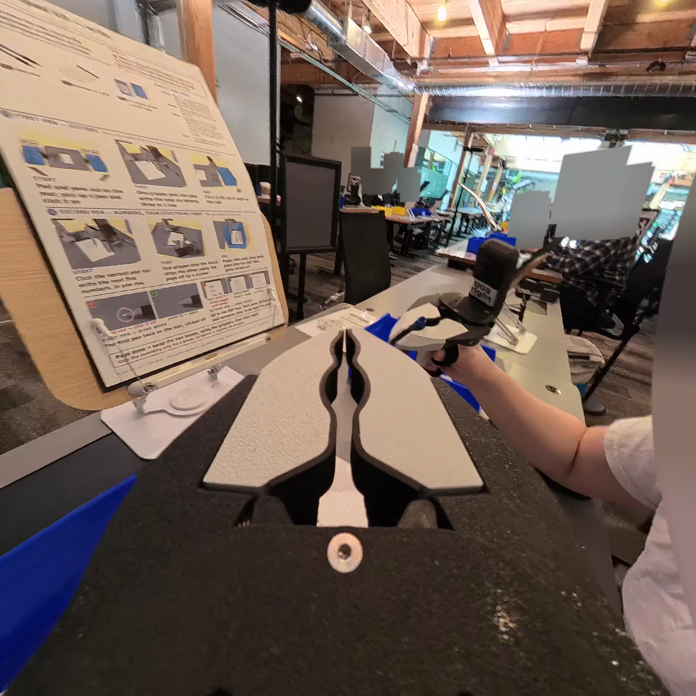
how much further is pixel (148, 459) than pixel (485, 262) from the cam
[A] 33 centimetres
[B] 16 centimetres
[C] 7 centimetres
C
Depth estimate for the instruction board at (132, 226), please.
[A] 93 centimetres
[B] 35 centimetres
[C] 22 centimetres
[D] 57 centimetres
B
Quick one: pixel (613, 385) or pixel (518, 441), which is farther out from the camera?
[A] pixel (613, 385)
[B] pixel (518, 441)
A
Can you tell me whether pixel (180, 110) or pixel (464, 85) is closer to the camera?
[A] pixel (180, 110)
[B] pixel (464, 85)
A
Please tell me the depth of pixel (108, 513) as seen from the camera.
[A] 29 centimetres
[B] 97 centimetres
[C] 43 centimetres
[D] 65 centimetres
A
Give an estimate of the distance between pixel (108, 513) and the instruction board at (132, 226).
[A] 46 centimetres
[B] 22 centimetres
[C] 32 centimetres
C
Compute the norm of the vector from pixel (613, 385) to pixel (464, 85).
[A] 224 centimetres
[B] 484 centimetres
[C] 104 centimetres
[D] 1046 centimetres
B
